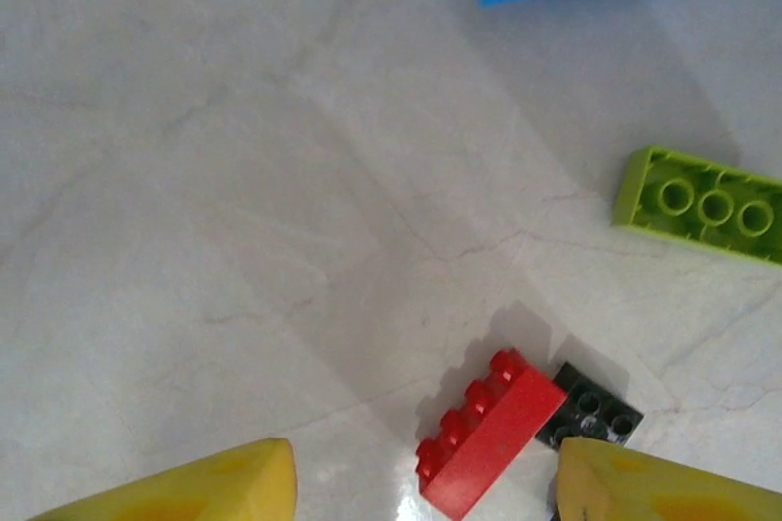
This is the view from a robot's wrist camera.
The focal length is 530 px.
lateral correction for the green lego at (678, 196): 10 centimeters right.
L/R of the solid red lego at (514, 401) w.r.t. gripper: Right.
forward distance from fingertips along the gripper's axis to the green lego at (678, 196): 13 centimeters.
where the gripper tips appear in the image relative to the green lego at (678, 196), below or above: Below.
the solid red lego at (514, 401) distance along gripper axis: 8 centimeters.
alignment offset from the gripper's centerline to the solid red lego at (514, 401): 3 centimeters right and 6 centimeters down.
